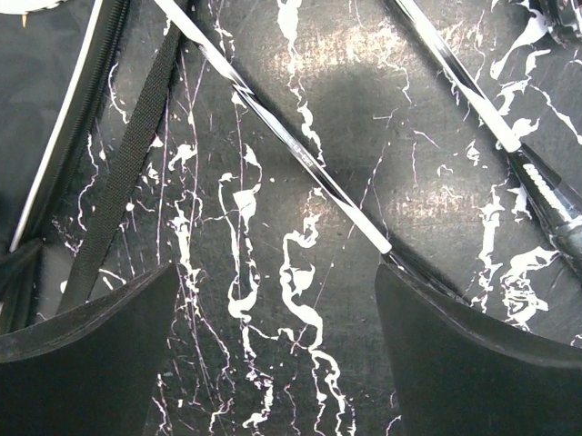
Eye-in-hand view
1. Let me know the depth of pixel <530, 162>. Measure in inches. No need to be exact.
8 in.
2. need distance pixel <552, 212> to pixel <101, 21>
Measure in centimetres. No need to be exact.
26 cm.
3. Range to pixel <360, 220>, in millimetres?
232 mm.
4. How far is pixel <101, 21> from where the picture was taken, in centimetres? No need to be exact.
21 cm.
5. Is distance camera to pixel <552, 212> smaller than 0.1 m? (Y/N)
N.
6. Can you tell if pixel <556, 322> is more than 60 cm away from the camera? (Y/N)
N.
